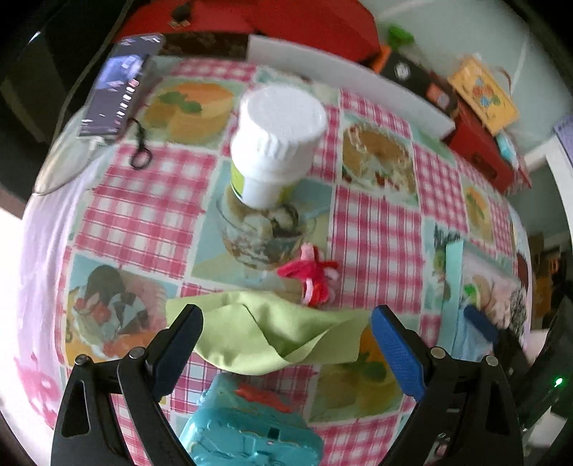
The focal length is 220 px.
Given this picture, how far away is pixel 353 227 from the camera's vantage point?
21.2cm

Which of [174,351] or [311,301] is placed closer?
[174,351]

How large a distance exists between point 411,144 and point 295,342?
0.31 m

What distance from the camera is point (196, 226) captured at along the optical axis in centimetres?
17.7

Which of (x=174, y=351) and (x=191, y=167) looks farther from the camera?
(x=191, y=167)

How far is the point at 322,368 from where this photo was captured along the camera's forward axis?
0.17 meters

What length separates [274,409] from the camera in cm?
11.4

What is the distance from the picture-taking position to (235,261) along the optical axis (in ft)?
0.59

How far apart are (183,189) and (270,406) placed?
189 millimetres

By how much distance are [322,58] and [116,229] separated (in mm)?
360

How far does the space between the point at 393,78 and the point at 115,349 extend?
0.50 metres

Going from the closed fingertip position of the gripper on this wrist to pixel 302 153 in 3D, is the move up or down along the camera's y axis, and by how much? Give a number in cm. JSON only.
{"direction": "up", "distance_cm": 8.7}

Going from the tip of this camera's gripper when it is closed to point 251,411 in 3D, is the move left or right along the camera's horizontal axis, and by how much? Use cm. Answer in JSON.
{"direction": "left", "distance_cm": 1.9}

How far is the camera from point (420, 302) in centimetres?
20.8

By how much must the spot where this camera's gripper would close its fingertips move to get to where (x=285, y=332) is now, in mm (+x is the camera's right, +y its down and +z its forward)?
(0, 32, 30)

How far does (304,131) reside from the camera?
10.4 centimetres

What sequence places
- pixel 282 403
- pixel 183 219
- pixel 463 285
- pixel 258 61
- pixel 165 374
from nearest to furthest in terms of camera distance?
pixel 165 374 → pixel 282 403 → pixel 183 219 → pixel 463 285 → pixel 258 61

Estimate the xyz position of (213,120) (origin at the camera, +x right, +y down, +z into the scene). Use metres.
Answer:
(-0.078, -0.137, 0.202)

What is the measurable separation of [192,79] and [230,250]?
0.23 metres

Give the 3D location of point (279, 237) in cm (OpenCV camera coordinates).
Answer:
(-0.5, -0.8, 19.4)

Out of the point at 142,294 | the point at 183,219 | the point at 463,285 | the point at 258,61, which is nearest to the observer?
the point at 142,294

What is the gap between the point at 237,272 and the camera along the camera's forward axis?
17.7 cm

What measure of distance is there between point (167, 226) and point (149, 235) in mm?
19

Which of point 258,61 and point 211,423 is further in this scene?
point 258,61

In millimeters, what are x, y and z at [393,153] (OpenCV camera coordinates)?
(143, -123, 249)

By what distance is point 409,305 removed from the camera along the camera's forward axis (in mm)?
204

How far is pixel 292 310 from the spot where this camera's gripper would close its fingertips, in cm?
2.9
